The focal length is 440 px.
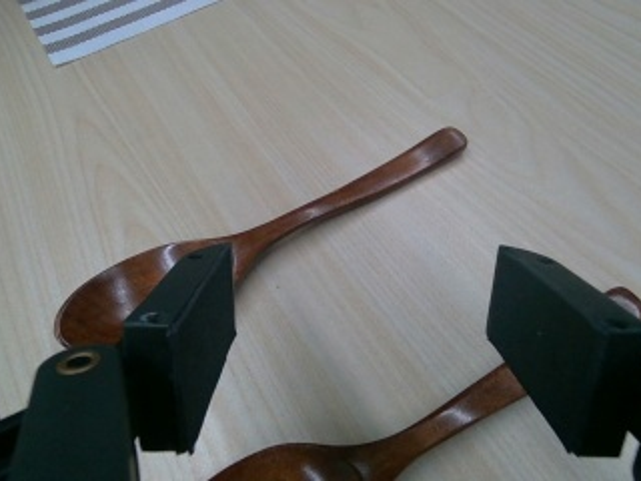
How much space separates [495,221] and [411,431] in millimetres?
95

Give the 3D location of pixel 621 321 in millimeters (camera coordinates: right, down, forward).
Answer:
(48, 13, 68)

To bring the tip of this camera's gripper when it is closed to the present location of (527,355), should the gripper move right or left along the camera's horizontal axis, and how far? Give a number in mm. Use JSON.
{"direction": "right", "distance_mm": 33}

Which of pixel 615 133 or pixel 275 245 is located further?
pixel 615 133

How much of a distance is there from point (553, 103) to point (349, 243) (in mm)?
132

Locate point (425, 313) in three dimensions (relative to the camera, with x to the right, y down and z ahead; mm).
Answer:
(40, 28, 164)

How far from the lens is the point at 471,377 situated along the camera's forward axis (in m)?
0.151

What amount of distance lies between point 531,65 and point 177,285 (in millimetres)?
231

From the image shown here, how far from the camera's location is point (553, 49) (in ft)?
0.786

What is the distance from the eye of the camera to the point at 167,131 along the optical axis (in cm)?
22.3

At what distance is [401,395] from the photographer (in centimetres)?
14.9

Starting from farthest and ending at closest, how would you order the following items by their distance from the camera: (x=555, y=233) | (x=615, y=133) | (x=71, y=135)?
1. (x=71, y=135)
2. (x=615, y=133)
3. (x=555, y=233)

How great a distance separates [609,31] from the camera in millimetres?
245

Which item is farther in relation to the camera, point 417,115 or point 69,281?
point 417,115

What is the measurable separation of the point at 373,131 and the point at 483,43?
3.69 inches

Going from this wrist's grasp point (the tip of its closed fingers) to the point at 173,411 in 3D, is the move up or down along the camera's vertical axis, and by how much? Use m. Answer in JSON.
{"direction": "down", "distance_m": 0.021}

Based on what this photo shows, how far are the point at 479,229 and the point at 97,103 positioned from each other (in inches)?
8.24

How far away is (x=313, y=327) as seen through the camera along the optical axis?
164 millimetres

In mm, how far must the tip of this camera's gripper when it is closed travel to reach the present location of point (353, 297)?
59

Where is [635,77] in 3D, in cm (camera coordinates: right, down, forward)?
(16.4, -8.5, 22.4)

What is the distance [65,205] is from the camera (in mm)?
201

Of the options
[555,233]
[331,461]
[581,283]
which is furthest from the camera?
[555,233]

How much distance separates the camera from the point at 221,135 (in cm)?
21.9

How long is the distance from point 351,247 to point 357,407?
2.49 inches

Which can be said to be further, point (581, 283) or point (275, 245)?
point (275, 245)

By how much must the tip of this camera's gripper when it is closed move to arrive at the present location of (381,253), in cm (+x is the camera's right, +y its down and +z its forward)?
(1.6, -0.1, 6.6)

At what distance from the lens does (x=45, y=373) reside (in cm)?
6.4
